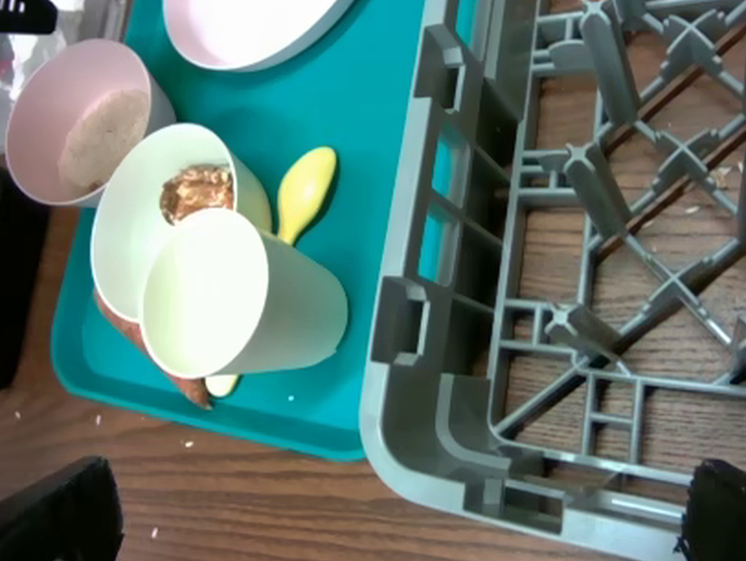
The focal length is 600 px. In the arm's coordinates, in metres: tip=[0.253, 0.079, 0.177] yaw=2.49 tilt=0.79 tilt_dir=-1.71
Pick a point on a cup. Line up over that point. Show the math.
Cup: at (245, 308)
Going straight down, the gripper lands at: (587, 447)
Offset right in the picture ≈ -0.127 m
Offset up in the picture ≈ 0.056 m
Picture right, in the arm's axes = (cos(yaw), sin(yaw)) = (cos(2.49), sin(2.49)) = (-0.795, 0.606)
Picture up, in the arm's axes = (-sin(yaw), cos(yaw)) = (-0.606, -0.795)
Move = offset right · picture right + offset up · picture up = -0.127 · (-0.795, 0.606) + 0.056 · (-0.606, -0.795) = (0.067, -0.121) m
New position = tip + move = (0.253, 0.079) + (0.067, -0.121) = (0.320, -0.042) m
Distance to move = √(0.067² + (-0.121)²) = 0.138 m
Lined up to begin with (within 0.02 m)? 0.138 ≥ 0.02, so no
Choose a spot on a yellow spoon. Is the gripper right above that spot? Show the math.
Yellow spoon: at (309, 175)
Going straight down, the gripper lands at: (587, 447)
Offset right in the picture ≈ -0.148 m
Offset up in the picture ≈ 0.148 m
Picture right, in the arm's axes = (cos(yaw), sin(yaw)) = (cos(2.49), sin(2.49)) = (-0.795, 0.606)
Picture up, in the arm's axes = (-sin(yaw), cos(yaw)) = (-0.606, -0.795)
Move = offset right · picture right + offset up · picture up = -0.148 · (-0.795, 0.606) + 0.148 · (-0.606, -0.795) = (0.028, -0.207) m
New position = tip + move = (0.253, 0.079) + (0.028, -0.207) = (0.281, -0.128) m
Distance to move = √(0.028² + (-0.207)²) = 0.209 m
Lined up (within 0.02 m)? 0.209 ≥ 0.02, so no
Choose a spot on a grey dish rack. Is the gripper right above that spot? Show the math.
Grey dish rack: at (530, 43)
Going straight down, the gripper lands at: (587, 447)
Offset right in the picture ≈ -0.015 m
Offset up in the picture ≈ 0.190 m
Picture right, in the arm's axes = (cos(yaw), sin(yaw)) = (cos(2.49), sin(2.49)) = (-0.795, 0.606)
Picture up, in the arm's axes = (-sin(yaw), cos(yaw)) = (-0.606, -0.795)
Move = offset right · picture right + offset up · picture up = -0.015 · (-0.795, 0.606) + 0.190 · (-0.606, -0.795) = (-0.103, -0.160) m
New position = tip + move = (0.253, 0.079) + (-0.103, -0.160) = (0.150, -0.081) m
Distance to move = √((-0.103)² + (-0.160)²) = 0.190 m
Lined up (within 0.02 m)? 0.190 ≥ 0.02, so no
